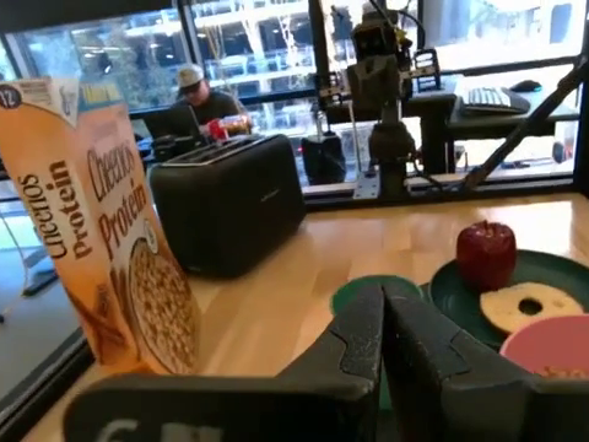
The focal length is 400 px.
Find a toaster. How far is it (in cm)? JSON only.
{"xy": [227, 189], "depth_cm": 56.5}
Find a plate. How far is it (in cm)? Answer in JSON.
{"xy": [549, 269], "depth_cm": 48.4}
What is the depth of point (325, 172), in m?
3.582
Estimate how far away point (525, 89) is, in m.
1.534
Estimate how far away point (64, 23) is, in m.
3.387
